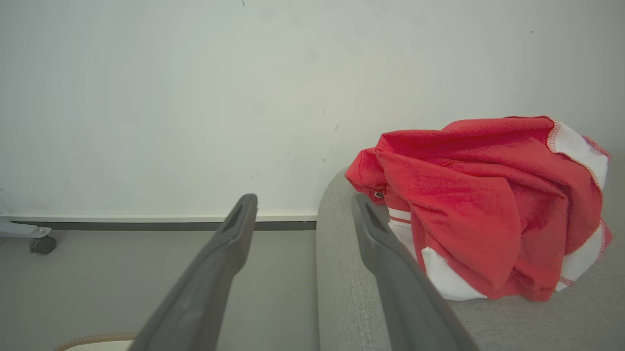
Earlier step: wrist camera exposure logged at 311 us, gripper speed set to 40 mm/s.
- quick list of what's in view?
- Red and white garment, grey upholstered surface, pale wall, grey floor, a caster wheel, part of a rounded pale item, gripper fingers
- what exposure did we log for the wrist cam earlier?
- The wrist camera exposure was logged at 311 us.
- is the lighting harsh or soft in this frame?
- Soft and even
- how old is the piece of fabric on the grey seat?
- Can't tell from a photo
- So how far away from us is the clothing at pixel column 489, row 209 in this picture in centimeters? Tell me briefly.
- Approximately 18.7 cm.
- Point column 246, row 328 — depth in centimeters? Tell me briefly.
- It's about 52.0 cm away.
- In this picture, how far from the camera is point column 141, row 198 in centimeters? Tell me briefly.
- That's 66.8 cm.
